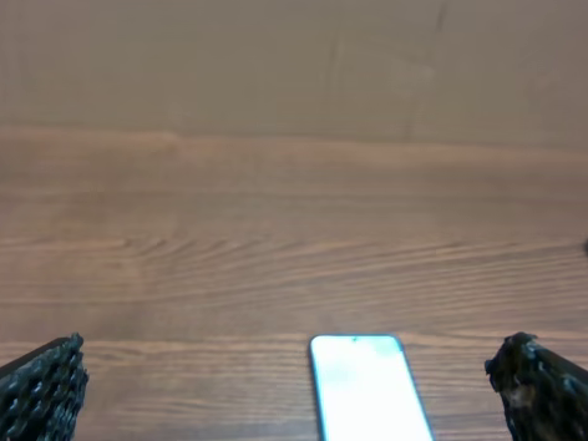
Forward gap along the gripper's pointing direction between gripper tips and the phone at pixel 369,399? Approx. 134 mm.
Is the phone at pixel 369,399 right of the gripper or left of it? Right.
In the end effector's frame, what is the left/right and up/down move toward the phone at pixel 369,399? Right: 67 mm, then down: 174 mm.
